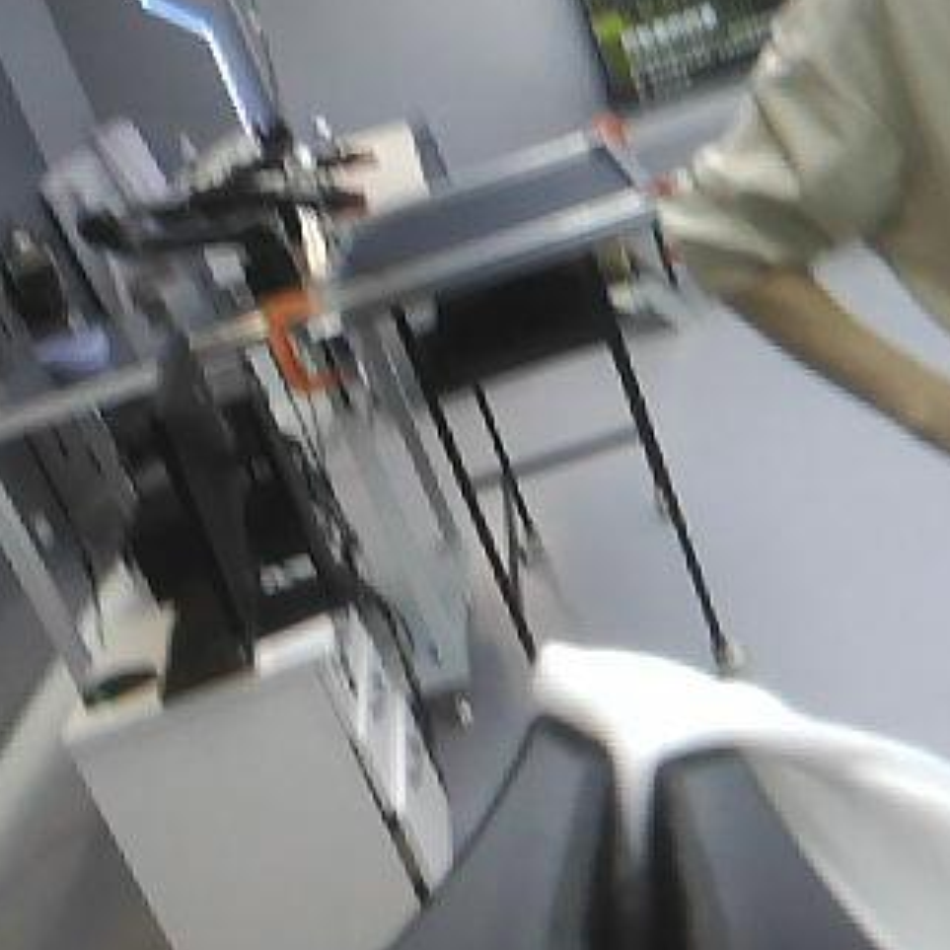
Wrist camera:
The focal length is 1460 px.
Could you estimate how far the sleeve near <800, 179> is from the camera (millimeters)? Approximately 968 millimeters
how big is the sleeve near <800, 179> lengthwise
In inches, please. Approximately 7.7 inches
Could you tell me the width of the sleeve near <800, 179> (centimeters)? Approximately 12.1 centimeters
